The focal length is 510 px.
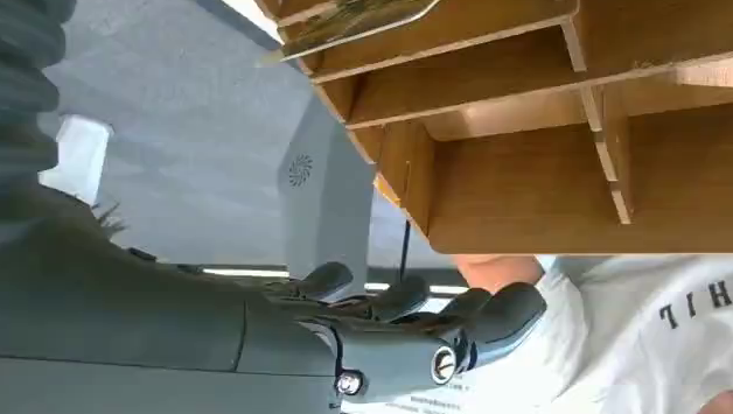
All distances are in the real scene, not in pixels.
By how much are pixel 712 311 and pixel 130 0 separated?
5.703 feet

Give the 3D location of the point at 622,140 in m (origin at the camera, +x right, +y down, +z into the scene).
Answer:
(0.103, -0.027, 0.197)

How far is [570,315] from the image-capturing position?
0.672 m

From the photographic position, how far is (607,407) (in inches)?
26.32

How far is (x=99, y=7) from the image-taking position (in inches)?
66.07

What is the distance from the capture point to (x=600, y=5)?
159 millimetres

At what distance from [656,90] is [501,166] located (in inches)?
3.02

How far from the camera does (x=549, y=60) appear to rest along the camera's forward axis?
0.167 meters

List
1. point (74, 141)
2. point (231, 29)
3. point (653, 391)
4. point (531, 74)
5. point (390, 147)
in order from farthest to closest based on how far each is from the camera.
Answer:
point (74, 141)
point (231, 29)
point (653, 391)
point (390, 147)
point (531, 74)

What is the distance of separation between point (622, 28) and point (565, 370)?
24.04 inches

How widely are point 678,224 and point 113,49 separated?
2.151 meters

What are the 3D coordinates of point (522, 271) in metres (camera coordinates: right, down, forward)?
(0.204, 0.083, 0.652)

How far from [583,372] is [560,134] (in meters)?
0.538

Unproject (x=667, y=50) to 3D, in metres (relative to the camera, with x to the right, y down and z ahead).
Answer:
(0.089, -0.046, 0.142)

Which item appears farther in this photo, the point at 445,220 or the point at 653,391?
the point at 653,391

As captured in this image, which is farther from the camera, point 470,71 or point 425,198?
point 425,198

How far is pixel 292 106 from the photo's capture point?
2.194 metres

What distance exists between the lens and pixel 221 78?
204.0 centimetres

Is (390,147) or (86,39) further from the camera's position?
(86,39)

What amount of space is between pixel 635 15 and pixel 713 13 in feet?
0.070

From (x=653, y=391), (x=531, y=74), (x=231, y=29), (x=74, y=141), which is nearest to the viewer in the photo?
(x=531, y=74)

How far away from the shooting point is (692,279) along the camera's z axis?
0.659m

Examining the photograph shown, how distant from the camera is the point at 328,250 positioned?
128.5 cm
